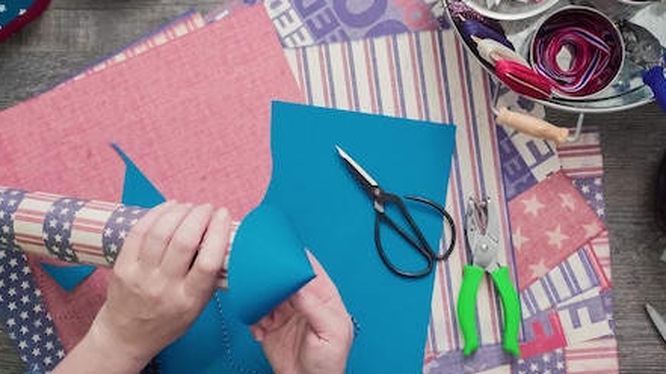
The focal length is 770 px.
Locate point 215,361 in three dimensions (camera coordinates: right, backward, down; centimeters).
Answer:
(-12, -79, 18)

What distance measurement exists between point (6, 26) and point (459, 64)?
459 mm

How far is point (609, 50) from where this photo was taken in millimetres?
696

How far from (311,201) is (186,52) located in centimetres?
20

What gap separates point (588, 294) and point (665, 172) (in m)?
0.14

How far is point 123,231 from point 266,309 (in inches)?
6.6

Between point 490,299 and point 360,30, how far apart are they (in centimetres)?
30

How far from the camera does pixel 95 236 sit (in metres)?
0.68

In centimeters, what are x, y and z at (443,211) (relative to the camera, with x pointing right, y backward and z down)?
(11, -77, 3)

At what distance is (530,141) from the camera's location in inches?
30.3

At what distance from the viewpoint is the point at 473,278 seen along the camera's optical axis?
0.75 meters

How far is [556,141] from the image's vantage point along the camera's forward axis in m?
0.71

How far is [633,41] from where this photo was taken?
71 centimetres

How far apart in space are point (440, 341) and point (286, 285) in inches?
10.4

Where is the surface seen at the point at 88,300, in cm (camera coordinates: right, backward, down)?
(-25, -80, 12)

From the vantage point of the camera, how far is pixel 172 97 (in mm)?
801

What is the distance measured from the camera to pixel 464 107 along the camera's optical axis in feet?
2.55

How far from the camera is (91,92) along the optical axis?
81cm
